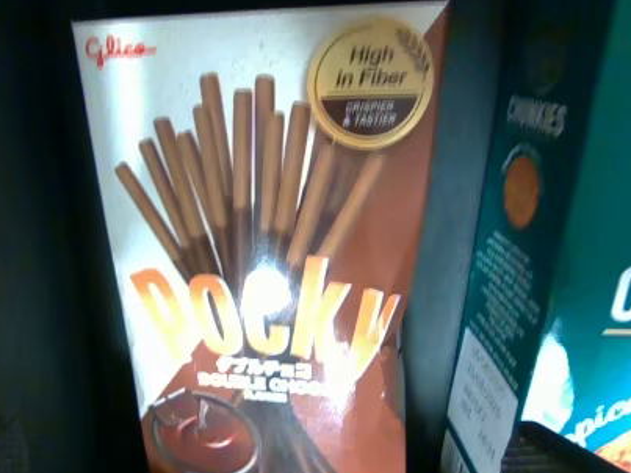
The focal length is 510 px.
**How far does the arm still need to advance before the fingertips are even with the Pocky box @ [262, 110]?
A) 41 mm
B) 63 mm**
A)

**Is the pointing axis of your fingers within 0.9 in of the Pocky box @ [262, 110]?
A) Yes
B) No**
B)

